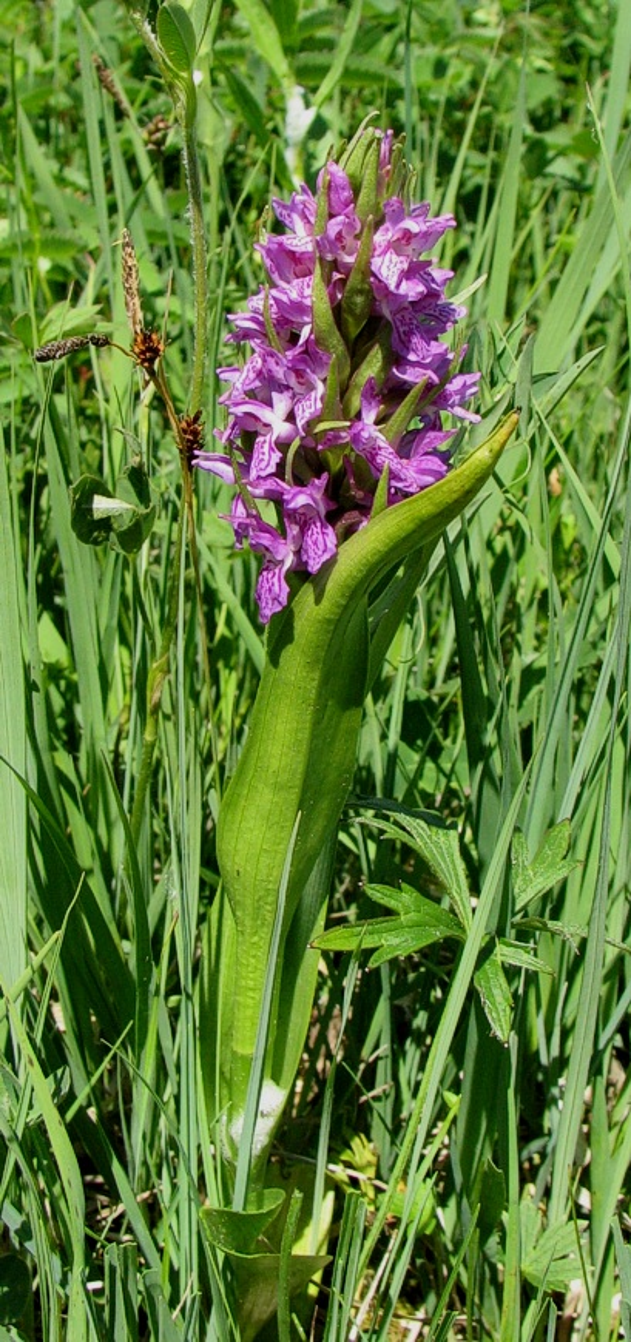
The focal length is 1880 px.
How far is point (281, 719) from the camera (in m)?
0.27
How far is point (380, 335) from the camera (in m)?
0.26
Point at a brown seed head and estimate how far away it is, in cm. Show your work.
Pixel: (131, 283)
Opposite edges: (125, 229), (134, 335)
Size in the image = sqrt((134 - 125)**2 + (335 - 229)**2) = 106 px
Physical size ~ 1.7 cm
Depth = focal length * physical size / size in the image = 1880 * 1.7 / 106 = 30.2 cm
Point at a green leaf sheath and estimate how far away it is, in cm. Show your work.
Pixel: (309, 748)
Opposite edges: (216, 1112), (512, 415)
Size in the image = sqrt((512 - 216)**2 + (1112 - 415)**2) = 757 px
Physical size ~ 10.9 cm
Depth = focal length * physical size / size in the image = 1880 * 10.9 / 757 = 27.1 cm
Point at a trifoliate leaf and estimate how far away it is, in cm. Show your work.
Pixel: (395, 929)
Opposite edges: (313, 943), (452, 915)
Size in the image = sqrt((452 - 313)**2 + (943 - 915)**2) = 142 px
Physical size ~ 2.1 cm
Depth = focal length * physical size / size in the image = 1880 * 2.1 / 142 = 27.8 cm
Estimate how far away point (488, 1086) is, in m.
0.31
